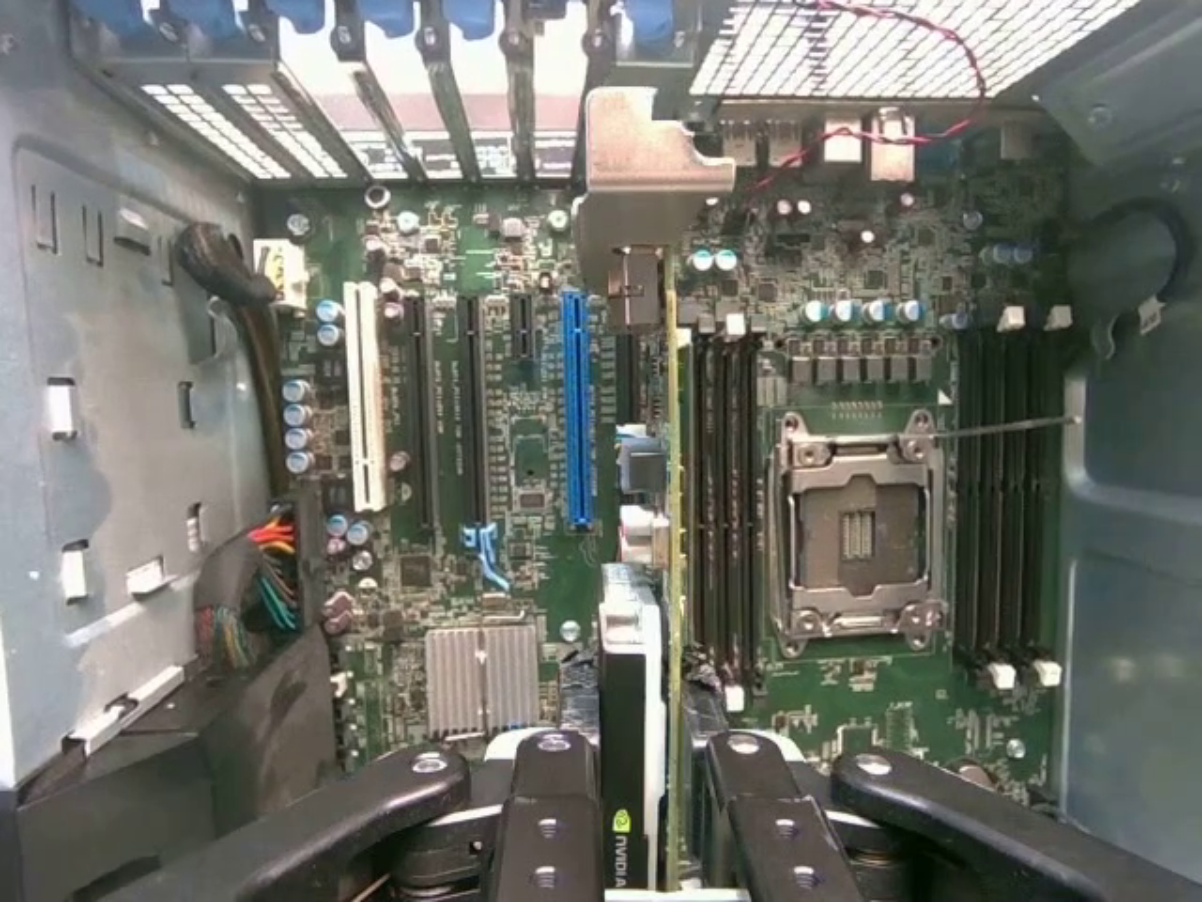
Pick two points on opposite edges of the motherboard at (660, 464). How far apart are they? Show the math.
Physical size ≈ 31.4 cm
Edges: (290, 464), (1054, 464)
Apparent size = 1054 - 290 = 764 px
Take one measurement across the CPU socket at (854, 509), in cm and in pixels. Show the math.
Physical size ≈ 8.3 cm
Edges: (853, 436), (858, 634)
Apparent size = sqrt((858 - 853)^2 + (634 - 436)^2) = 198 px
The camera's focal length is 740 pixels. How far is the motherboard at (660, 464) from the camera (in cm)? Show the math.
Depth = focal length * physical size / apparent size = 740 * 31.4 / 764 = 30.4 cm
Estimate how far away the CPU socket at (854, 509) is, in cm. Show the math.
Depth = focal length * physical size / apparent size = 740 * 8.3 / 198 = 31.0 cm
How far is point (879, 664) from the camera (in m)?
0.316
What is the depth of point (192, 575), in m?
0.228
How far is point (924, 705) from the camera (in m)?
0.319
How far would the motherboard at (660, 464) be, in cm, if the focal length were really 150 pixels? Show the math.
Depth = focal length * physical size / apparent size = 150 * 31.4 / 764 = 6.2 cm
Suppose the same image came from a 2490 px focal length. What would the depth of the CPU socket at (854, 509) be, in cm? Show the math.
Depth = focal length * physical size / apparent size = 2490 * 8.3 / 198 = 104.4 cm
